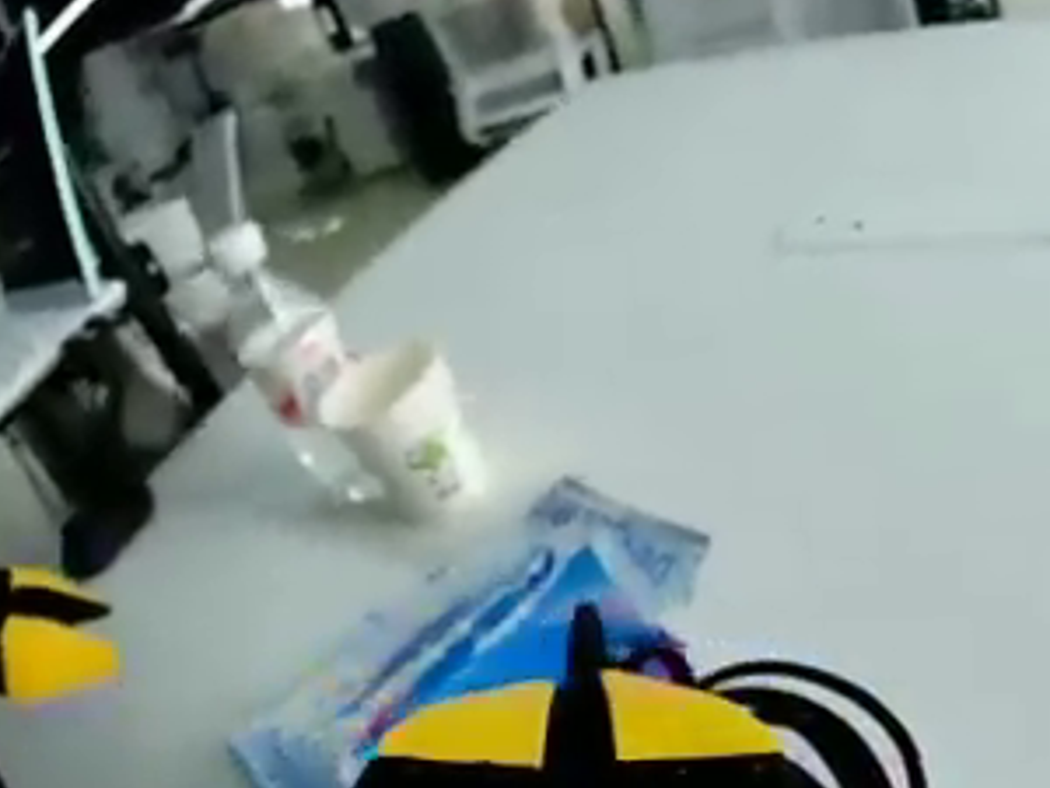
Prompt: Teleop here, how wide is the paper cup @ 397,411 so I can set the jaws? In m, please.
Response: 0.06 m.

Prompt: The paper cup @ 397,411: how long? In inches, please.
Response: 4 in.

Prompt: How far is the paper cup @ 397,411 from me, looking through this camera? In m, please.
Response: 0.36 m.

